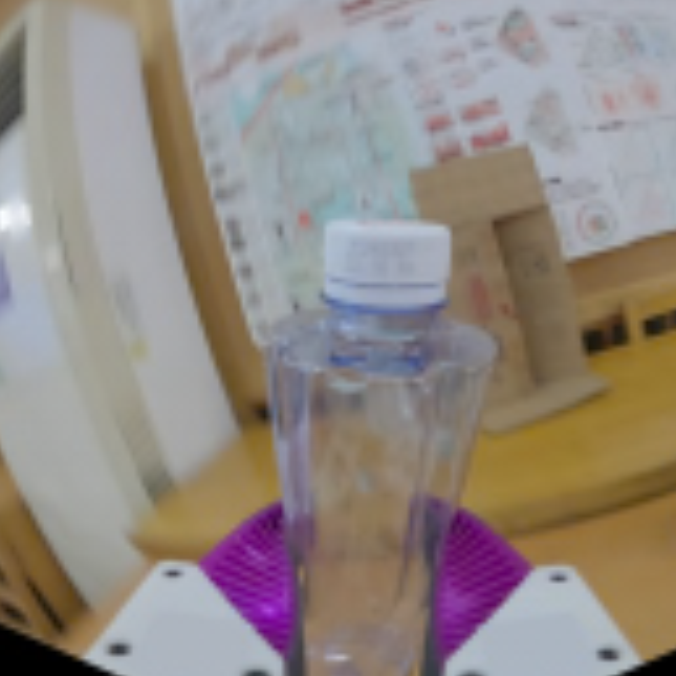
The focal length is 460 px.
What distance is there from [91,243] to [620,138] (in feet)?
3.436

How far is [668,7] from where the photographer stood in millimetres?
601

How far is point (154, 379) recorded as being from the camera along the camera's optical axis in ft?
2.751

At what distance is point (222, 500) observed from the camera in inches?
26.98

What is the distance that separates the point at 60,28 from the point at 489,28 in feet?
3.025

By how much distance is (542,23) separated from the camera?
0.717 meters

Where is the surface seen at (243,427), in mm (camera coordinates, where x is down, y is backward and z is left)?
(216, -1086, 230)

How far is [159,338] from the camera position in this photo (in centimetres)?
87.8

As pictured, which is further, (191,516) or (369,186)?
(369,186)

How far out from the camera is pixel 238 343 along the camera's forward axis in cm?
106.8

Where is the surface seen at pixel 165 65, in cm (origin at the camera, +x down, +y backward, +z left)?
(-70.0, -97.6, 46.3)

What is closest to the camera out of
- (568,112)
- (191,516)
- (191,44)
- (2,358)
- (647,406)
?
(647,406)

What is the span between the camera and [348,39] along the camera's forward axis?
0.846 metres

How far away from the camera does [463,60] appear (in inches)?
31.03

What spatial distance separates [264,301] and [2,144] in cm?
69.9

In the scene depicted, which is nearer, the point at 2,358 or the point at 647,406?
the point at 647,406

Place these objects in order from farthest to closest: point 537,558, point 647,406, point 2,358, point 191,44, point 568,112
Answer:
point 191,44 → point 2,358 → point 568,112 → point 647,406 → point 537,558

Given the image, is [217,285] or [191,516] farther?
[217,285]

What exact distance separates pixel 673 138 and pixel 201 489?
115.5cm

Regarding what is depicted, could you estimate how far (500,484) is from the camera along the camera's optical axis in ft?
1.616

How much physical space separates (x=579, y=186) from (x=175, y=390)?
90.2 centimetres

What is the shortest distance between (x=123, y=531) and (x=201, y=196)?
767 mm

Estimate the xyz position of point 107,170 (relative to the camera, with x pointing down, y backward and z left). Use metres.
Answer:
(-0.335, -0.804, 0.475)
